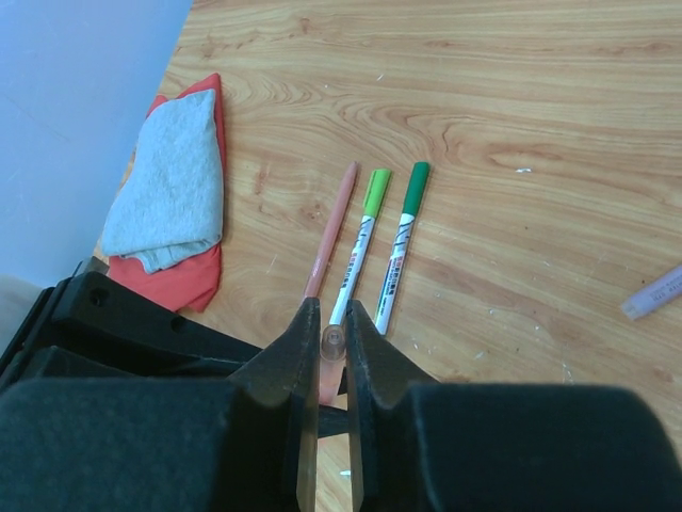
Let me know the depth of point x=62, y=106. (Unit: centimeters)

60.2

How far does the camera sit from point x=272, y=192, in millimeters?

427

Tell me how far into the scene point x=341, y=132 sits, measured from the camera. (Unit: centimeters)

38.8

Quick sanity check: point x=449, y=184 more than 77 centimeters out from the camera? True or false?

false

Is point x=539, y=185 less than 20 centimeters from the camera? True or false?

false

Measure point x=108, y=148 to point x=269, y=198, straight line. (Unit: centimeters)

39.6

